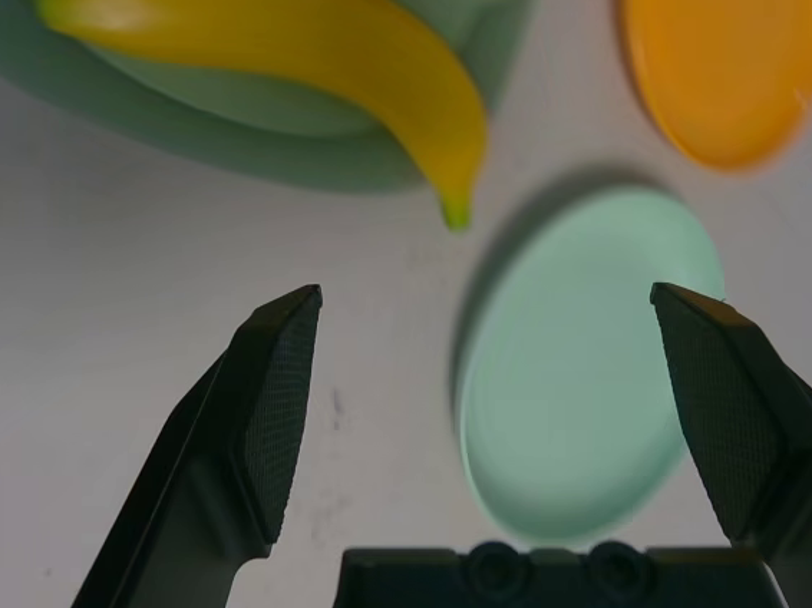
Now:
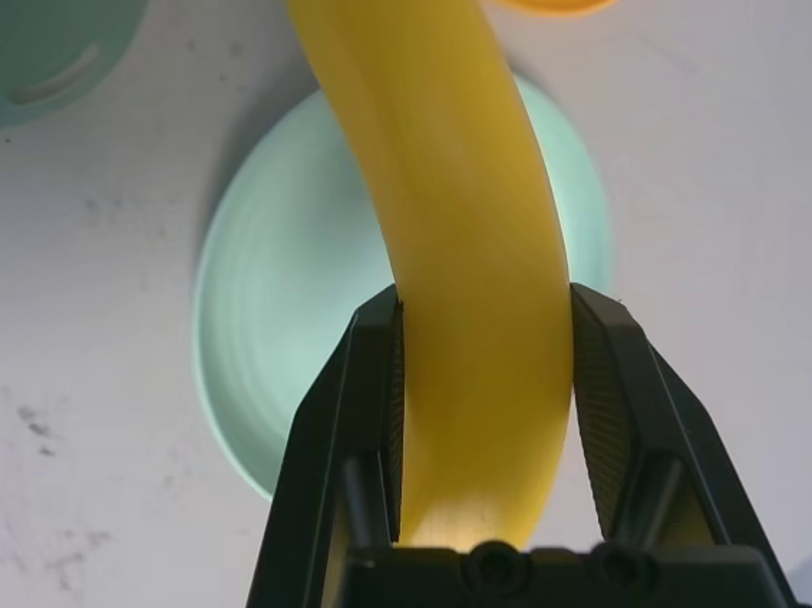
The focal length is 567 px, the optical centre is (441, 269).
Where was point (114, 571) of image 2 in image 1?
[342, 533]
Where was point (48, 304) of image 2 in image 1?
[377, 319]
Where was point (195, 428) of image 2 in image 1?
[426, 435]
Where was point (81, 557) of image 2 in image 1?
[329, 512]
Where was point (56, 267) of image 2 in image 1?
[391, 294]
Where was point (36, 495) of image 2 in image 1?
[320, 457]
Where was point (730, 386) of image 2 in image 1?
hidden
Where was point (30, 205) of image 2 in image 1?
[394, 249]
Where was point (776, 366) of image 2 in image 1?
out of view
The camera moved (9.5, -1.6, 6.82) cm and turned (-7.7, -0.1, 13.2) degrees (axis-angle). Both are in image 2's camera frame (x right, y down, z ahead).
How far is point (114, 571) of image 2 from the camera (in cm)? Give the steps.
Same point in image 1: (342, 533)
Lens distortion: small
Without the rotation = (342, 533) rotated by (7.7, 0.1, -13.2) degrees = (399, 460)
Shift in x = 399 − 114 = 285 px
Pixels from centre = 399 − 441 = -42 px
Depth = (focal length × move right − pixels from centre × move ahead) ÷ shift = (567 × 9.5 − (-42) × 6.82) ÷ 285 = (5386.5 − (-286.44)) ÷ 285 = 5672.94 ÷ 285 = 19.9 cm
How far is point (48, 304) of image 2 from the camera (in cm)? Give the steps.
Same point in image 1: (377, 319)
Lens distortion: small
Without the rotation = (377, 319) rotated by (7.7, 0.1, -13.2) degrees = (383, 256)
Shift in x = 383 − 48 = 335 px
Pixels from centre = 383 − 441 = -58 px
Depth = (focal length × move right − pixels from centre × move ahead) ÷ shift = (567 × 9.5 − (-58) × 6.82) ÷ 335 = (5386.5 − (-395.56)) ÷ 335 = 5782.06 ÷ 335 = 17.3 cm
